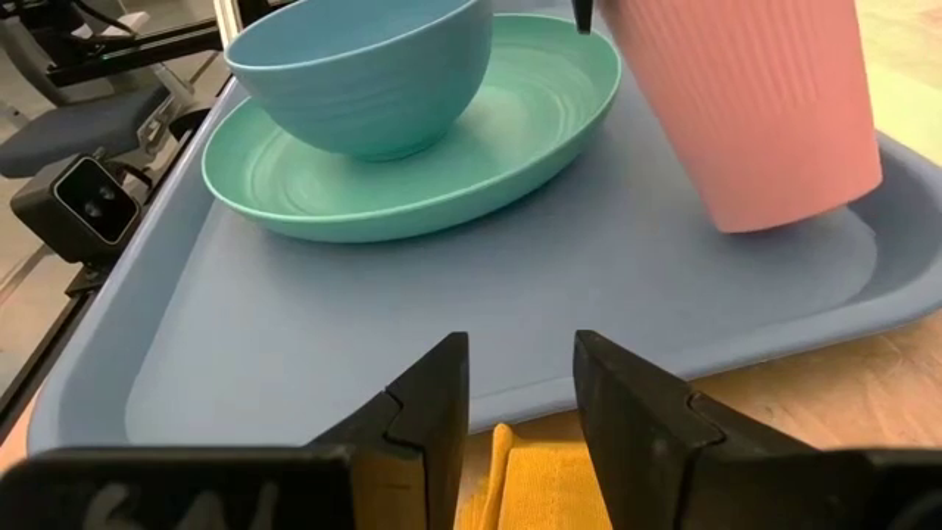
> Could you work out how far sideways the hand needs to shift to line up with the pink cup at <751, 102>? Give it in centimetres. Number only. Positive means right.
7.9
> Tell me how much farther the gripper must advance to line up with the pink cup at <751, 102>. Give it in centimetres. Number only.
6.6
